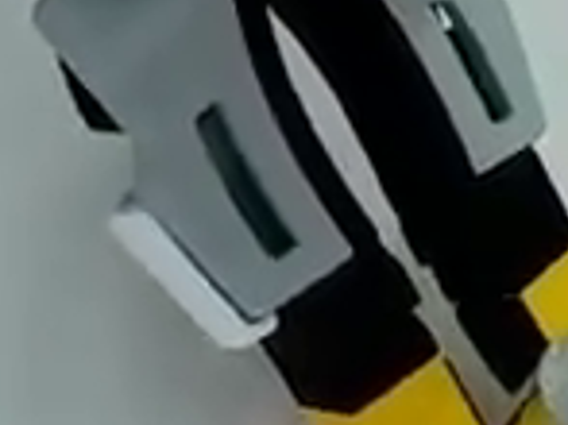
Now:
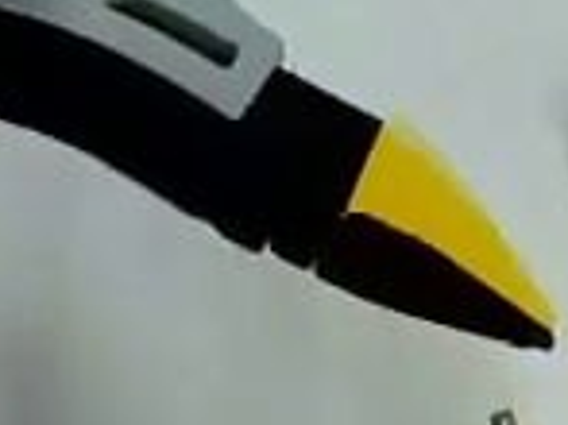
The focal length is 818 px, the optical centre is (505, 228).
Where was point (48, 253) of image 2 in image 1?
out of view
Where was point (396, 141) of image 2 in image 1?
moved
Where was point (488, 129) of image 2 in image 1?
out of view
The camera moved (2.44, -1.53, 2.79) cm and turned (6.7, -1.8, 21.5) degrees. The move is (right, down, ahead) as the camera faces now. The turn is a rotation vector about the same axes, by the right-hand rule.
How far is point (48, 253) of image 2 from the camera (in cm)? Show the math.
Same point in image 1: out of view, so can't triangulate
Depth by eye ≈ 21.5 cm
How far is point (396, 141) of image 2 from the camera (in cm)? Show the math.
Same point in image 1: it moved, so can't triangulate
Depth by eye ≈ 14.2 cm
